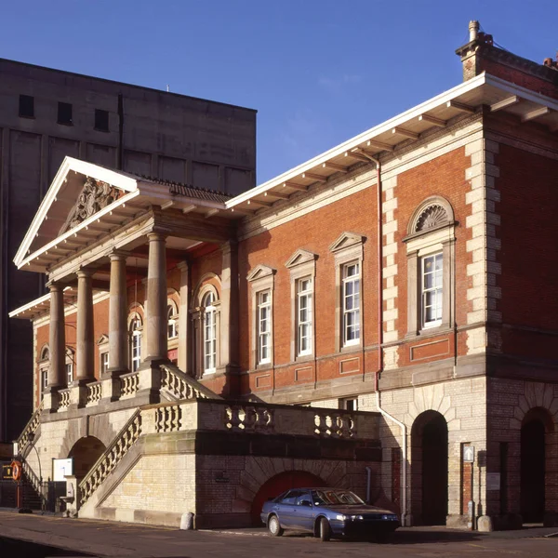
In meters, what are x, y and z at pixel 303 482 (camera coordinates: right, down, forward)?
(0.68, 5.58, 30.23)

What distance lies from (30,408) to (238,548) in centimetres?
4165

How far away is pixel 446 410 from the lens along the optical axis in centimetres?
2888

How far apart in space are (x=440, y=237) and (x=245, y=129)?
42.7 meters

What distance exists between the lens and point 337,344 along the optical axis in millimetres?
33438

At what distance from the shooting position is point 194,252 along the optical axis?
4122 centimetres

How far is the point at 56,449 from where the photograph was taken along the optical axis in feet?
140

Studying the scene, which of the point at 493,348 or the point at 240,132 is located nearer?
the point at 493,348

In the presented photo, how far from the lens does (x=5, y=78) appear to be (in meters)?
63.4

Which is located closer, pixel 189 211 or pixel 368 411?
pixel 368 411

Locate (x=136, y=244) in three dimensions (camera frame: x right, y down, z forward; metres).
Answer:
(-5.03, -1.23, 38.78)

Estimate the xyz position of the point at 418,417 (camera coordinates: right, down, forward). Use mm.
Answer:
(3823, 3772, 30062)

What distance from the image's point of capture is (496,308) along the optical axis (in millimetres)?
28141

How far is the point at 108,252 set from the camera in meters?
40.1

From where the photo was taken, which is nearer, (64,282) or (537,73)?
(537,73)

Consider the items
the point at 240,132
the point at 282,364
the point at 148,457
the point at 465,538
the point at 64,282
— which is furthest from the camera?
the point at 240,132

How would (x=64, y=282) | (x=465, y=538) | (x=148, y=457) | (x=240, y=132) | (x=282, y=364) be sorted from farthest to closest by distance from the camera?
(x=240, y=132) → (x=64, y=282) → (x=282, y=364) → (x=148, y=457) → (x=465, y=538)

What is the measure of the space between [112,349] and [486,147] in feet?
54.0

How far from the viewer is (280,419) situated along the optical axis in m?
30.0

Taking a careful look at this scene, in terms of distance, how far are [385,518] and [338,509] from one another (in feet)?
3.52

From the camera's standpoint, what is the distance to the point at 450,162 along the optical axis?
29.9 m

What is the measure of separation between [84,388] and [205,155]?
3057cm

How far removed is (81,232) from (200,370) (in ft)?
22.1
